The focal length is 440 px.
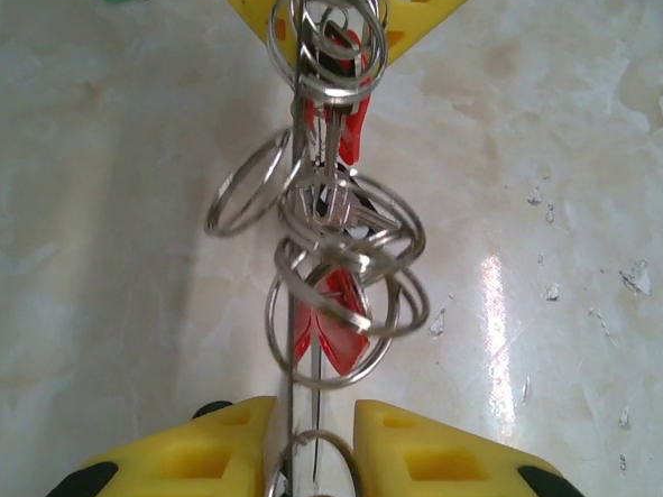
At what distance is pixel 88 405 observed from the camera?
15.5cm

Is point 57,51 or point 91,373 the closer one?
point 91,373

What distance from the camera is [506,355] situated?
18.0cm

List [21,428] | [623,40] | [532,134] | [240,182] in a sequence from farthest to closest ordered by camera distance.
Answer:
[623,40] → [532,134] → [240,182] → [21,428]

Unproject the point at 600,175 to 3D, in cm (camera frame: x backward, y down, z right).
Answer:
(-22.1, -3.6, 13.2)

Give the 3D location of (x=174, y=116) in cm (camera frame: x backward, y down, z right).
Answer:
(-20.7, -6.3, -7.4)

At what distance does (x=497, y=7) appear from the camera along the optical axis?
0.850 feet

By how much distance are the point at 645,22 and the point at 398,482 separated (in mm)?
317

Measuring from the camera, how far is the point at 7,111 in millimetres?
198

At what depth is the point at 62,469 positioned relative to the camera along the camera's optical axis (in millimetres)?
146

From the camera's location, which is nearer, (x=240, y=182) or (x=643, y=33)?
(x=240, y=182)

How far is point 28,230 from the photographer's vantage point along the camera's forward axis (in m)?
0.18

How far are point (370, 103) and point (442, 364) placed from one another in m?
0.13

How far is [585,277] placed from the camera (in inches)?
7.79

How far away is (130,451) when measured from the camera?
0.216 ft

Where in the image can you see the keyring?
(350, 228)

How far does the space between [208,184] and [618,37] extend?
0.810ft

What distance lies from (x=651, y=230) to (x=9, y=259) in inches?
11.17
